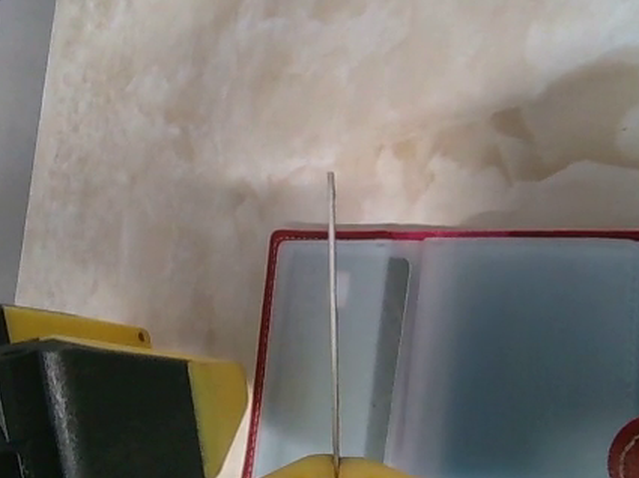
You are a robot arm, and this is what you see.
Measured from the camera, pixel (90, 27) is 18.0 in away.
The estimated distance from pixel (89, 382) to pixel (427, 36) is 5.4 in.
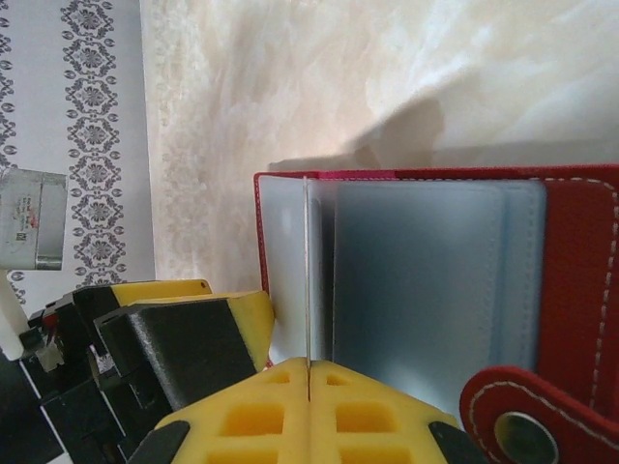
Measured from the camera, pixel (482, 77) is 3.6 in away.
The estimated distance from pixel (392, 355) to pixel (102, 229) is 23.2 in.
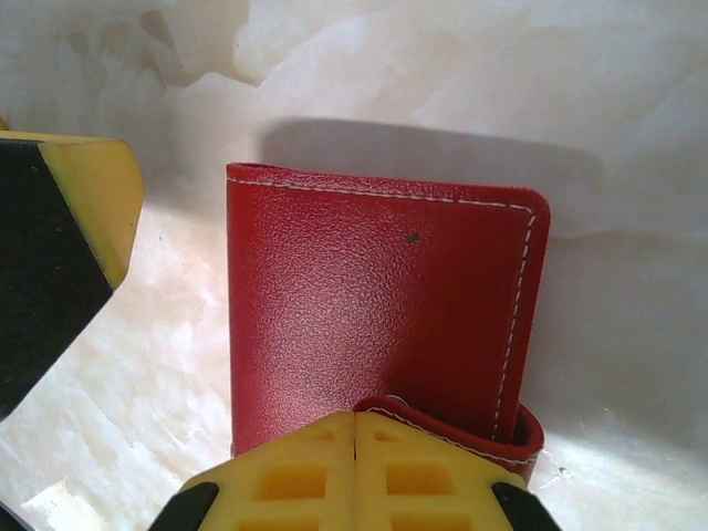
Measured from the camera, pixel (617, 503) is 3.7 in away.
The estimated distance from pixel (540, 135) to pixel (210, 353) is 4.7 in.
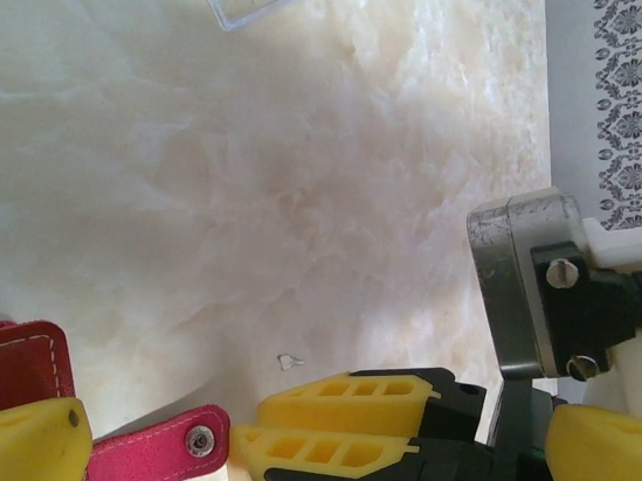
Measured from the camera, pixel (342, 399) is 6.0 in away.
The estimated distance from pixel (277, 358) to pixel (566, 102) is 21.3 in.
